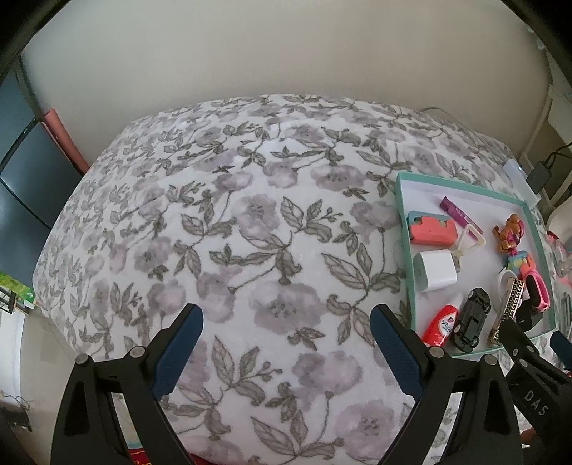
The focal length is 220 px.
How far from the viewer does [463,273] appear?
20.7 cm

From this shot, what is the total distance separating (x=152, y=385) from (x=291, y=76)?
61.8cm

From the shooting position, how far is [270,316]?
0.736 feet

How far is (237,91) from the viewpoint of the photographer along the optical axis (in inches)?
19.74

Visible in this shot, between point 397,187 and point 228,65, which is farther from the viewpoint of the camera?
point 228,65

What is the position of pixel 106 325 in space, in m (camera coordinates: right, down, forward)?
(-0.271, 0.121, 0.234)

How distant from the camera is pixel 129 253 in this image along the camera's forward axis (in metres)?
0.29

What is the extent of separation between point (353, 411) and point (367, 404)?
1.5 cm

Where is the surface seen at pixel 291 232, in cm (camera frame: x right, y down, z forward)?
(0.9, -1.6, 27.0)

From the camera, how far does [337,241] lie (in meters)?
0.26

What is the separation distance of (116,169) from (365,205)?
60.8 cm

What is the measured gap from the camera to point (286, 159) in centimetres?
33.6

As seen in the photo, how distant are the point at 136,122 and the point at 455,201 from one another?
3.213 ft

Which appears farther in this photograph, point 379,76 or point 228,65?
point 228,65

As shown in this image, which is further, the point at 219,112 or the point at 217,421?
the point at 219,112

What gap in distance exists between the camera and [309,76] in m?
0.43

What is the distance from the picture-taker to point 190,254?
0.27 metres
